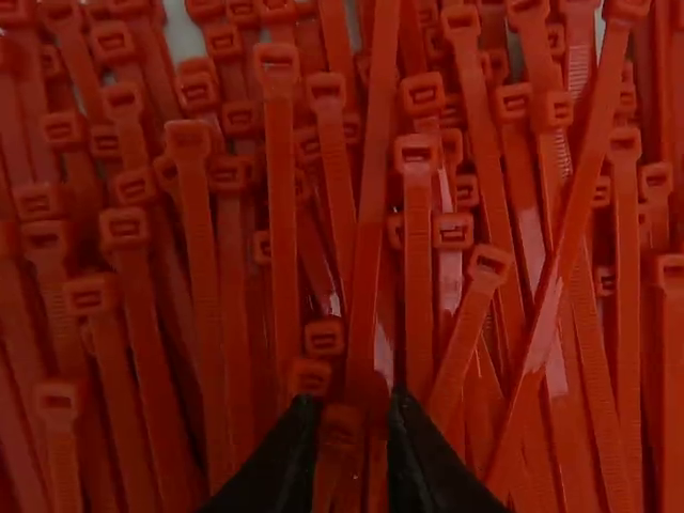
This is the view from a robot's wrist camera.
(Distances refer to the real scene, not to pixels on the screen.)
The direct distance between the point at (x=512, y=59) and the point at (x=362, y=326) works out to 3.2 inches.
The distance between the camera and the point at (x=326, y=399) comes out to 3.7 inches.
The point at (x=568, y=115) sits 3.7 inches from the camera.
Measured from the camera, the closer of the point at (x=512, y=59) and the point at (x=122, y=232) is the point at (x=122, y=232).
The distance between the camera and the point at (x=22, y=98) comes out to 3.9 inches.
